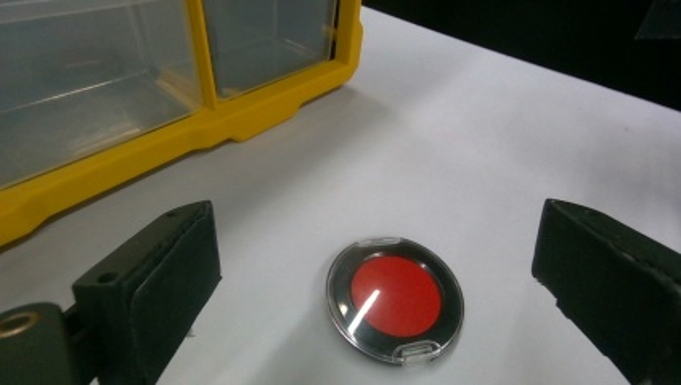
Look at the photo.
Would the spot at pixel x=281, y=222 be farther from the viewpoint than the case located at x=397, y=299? yes
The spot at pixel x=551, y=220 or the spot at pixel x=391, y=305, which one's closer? spot at pixel x=551, y=220
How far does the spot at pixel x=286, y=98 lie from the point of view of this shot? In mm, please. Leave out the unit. 245
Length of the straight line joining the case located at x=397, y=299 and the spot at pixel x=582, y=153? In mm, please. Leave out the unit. 218
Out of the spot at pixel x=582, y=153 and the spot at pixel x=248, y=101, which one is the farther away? spot at pixel x=582, y=153
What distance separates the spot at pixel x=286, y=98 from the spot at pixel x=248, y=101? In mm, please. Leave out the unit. 30
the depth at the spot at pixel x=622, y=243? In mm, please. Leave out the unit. 69
